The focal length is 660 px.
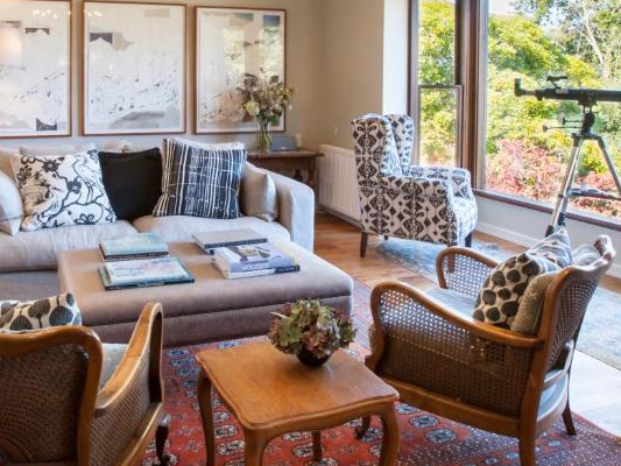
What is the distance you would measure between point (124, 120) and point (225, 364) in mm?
4279

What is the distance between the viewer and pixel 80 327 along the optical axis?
1.37 metres

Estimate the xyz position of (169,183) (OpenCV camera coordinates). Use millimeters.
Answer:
(-886, -310, 4076)

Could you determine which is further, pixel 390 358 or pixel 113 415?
pixel 390 358

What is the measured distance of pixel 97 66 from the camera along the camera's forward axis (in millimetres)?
5609

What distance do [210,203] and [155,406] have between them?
2215mm

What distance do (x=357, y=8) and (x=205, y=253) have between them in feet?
11.8

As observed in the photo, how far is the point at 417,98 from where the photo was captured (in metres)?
5.90

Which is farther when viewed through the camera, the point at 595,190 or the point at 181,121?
the point at 181,121

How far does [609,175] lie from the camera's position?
5100 millimetres

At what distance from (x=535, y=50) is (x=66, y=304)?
193 inches

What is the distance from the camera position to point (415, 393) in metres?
2.31

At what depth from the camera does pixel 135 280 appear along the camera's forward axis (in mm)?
2676

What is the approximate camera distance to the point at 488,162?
610cm

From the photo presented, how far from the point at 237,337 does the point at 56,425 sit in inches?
53.3

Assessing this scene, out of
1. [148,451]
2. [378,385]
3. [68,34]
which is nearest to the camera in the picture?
[378,385]

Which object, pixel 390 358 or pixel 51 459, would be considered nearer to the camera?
pixel 51 459

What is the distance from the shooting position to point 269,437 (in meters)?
1.70

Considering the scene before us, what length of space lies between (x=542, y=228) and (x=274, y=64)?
2815 mm

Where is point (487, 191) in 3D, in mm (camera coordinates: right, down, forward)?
(1529, -374, 6071)

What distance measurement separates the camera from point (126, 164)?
4.17 meters

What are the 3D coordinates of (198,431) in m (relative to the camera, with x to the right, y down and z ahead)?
(-0.42, 0.73, 2.48)

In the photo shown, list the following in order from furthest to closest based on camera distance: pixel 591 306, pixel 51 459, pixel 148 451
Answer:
pixel 591 306
pixel 148 451
pixel 51 459
